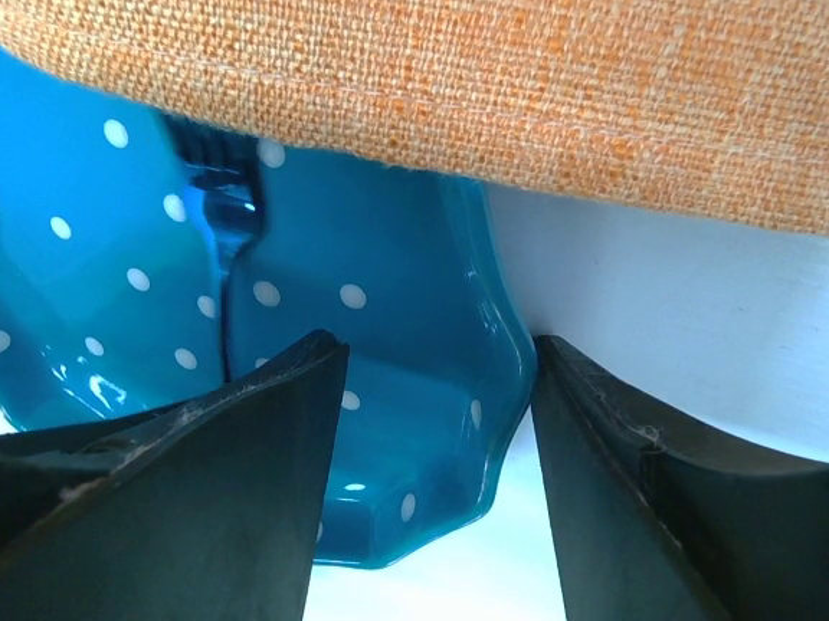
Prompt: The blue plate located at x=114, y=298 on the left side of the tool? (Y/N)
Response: Y

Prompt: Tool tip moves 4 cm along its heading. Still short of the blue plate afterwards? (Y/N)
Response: N

